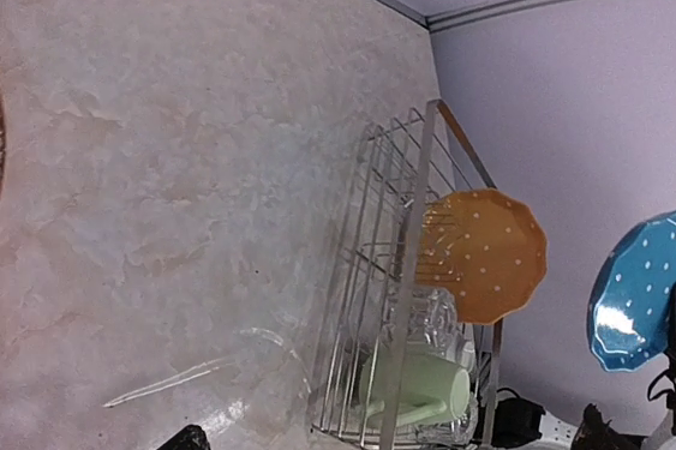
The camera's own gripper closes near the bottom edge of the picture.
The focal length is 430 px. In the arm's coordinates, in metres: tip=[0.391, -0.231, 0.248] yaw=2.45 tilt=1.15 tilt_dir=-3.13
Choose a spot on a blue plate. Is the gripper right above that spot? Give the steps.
Blue plate: pixel (660, 253)
Going straight down, the gripper lands at: (72, 358)
Gap right in the picture ~ 0.399 m
Gap up in the picture ~ 0.080 m
Picture right, in the arm's axes = (cos(yaw), sin(yaw)) = (cos(2.45), sin(2.45)) = (-0.770, 0.638)
Picture up, in the arm's axes = (-sin(yaw), cos(yaw)) = (-0.638, -0.770)
Move = gap right * picture right + gap up * picture up = 0.399 * (-0.770, 0.638) + 0.080 * (-0.638, -0.770) = (-0.358, 0.193) m
Target = tip + move = (0.391, -0.231) + (-0.358, 0.193) = (0.033, -0.038) m
Distance to move = sqrt((-0.358)**2 + 0.193**2) = 0.407 m
Lined up (within 0.02 m)? 0.407 >= 0.02, so no
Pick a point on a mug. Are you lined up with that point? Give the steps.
Mug: pixel (434, 383)
Going straight down, the gripper lands at: (72, 358)
Gap right in the picture ~ 0.300 m
Gap up in the picture ~ -0.038 m
Picture right, in the arm's axes = (cos(yaw), sin(yaw)) = (cos(2.45), sin(2.45)) = (-0.770, 0.638)
Picture up, in the arm's axes = (-sin(yaw), cos(yaw)) = (-0.638, -0.770)
Move = gap right * picture right + gap up * picture up = 0.300 * (-0.770, 0.638) + (-0.038) * (-0.638, -0.770) = (-0.207, 0.221) m
Target = tip + move = (0.391, -0.231) + (-0.207, 0.221) = (0.184, -0.010) m
Distance to move = sqrt((-0.207)**2 + 0.221**2) = 0.303 m
Lined up (within 0.02 m)? 0.303 >= 0.02, so no
